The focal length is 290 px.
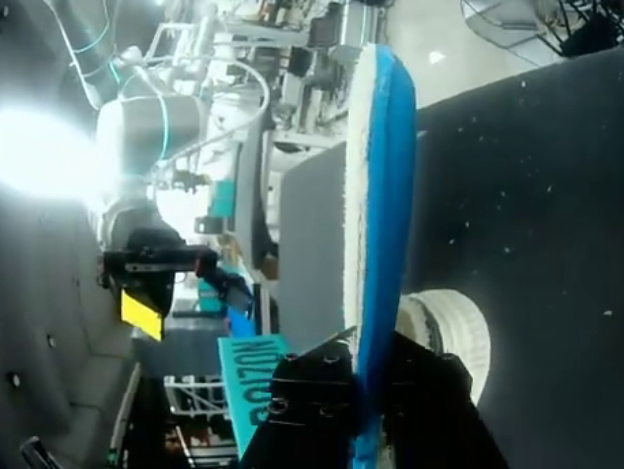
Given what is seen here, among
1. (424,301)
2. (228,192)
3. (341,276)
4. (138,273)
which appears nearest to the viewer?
(424,301)

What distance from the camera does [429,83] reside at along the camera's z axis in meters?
1.16

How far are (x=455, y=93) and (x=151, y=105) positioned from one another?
1150mm

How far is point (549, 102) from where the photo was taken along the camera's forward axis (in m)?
0.11

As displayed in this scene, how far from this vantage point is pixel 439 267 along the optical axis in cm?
19.9

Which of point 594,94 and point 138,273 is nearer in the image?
point 594,94

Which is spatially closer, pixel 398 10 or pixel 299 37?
pixel 398 10

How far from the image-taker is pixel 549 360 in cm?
10.6

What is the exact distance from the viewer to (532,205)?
0.13m

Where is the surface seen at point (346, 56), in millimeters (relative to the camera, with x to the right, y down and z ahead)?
(176, -1145, 1599)

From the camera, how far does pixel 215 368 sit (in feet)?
5.48

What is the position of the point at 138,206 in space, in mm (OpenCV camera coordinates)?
(-208, -30, 296)

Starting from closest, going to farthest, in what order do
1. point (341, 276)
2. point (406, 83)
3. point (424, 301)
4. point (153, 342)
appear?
1. point (406, 83)
2. point (424, 301)
3. point (341, 276)
4. point (153, 342)

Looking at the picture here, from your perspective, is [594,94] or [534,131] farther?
[534,131]

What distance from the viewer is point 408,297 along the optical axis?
0.17 metres

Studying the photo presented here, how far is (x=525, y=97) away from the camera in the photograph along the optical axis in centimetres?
12.3

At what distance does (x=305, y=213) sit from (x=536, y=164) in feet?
1.31

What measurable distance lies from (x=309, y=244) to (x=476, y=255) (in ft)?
1.08

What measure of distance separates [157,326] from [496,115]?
0.26 meters

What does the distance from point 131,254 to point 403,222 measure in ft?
0.82

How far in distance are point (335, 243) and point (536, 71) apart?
0.991 feet

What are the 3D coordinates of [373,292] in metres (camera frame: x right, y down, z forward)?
(0.017, 0.016, 0.078)

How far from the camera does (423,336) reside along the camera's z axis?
0.15 meters
